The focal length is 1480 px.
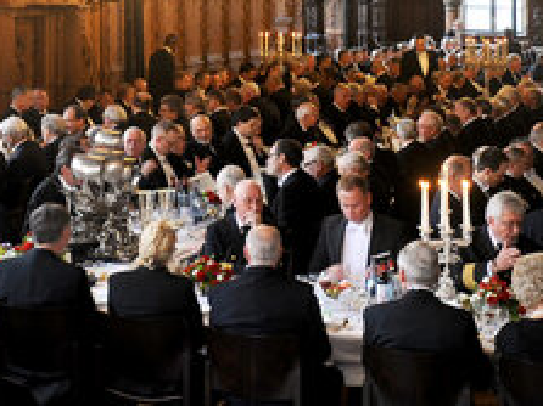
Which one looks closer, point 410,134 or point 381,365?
point 381,365

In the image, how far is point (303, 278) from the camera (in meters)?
8.42

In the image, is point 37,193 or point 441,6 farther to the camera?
point 441,6

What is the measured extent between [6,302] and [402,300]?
210 cm

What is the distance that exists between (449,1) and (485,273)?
26.9 metres

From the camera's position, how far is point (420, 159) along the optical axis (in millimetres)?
12838

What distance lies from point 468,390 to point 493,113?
392 inches

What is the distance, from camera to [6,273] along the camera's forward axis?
745cm

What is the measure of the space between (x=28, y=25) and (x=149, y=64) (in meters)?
2.83

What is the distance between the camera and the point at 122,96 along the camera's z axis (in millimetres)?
17348

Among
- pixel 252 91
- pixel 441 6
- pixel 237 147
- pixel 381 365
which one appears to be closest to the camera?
pixel 381 365

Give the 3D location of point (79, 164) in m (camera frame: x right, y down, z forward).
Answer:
(-1.17, -0.24, 8.97)

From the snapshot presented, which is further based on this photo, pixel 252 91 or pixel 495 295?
pixel 252 91

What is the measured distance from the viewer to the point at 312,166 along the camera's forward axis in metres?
10.7

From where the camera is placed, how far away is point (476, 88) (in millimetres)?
20749

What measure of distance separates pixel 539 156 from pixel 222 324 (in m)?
5.76

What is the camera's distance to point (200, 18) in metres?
24.8

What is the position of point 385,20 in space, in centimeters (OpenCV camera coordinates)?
(272, -435, 3548)

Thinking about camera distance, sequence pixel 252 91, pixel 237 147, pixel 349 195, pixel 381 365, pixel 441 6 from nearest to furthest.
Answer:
pixel 381 365, pixel 349 195, pixel 237 147, pixel 252 91, pixel 441 6

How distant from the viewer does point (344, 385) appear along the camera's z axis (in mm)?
7522

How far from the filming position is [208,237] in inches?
357

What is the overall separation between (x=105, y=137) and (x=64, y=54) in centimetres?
973

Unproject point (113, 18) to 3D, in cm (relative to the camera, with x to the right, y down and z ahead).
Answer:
(-228, -267, 2129)
